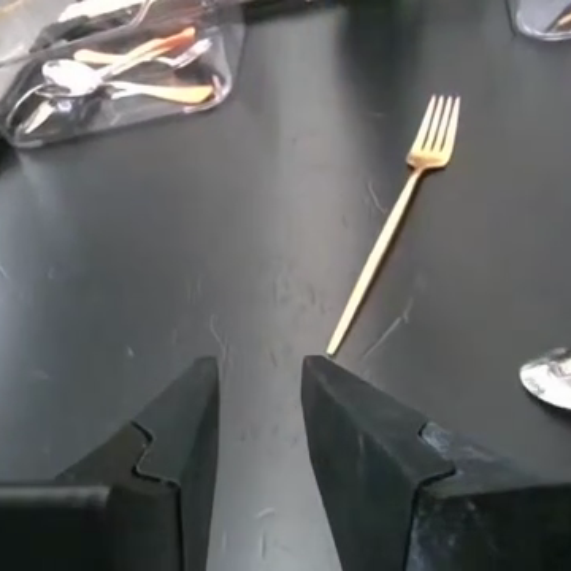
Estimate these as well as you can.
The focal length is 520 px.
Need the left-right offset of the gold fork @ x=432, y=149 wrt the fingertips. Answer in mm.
right 122 mm
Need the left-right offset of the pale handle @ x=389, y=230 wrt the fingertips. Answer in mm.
right 86 mm
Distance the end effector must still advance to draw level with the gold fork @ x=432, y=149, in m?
0.224 m
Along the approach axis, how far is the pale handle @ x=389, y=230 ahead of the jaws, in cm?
18.0 cm
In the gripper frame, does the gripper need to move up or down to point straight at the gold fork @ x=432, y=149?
up
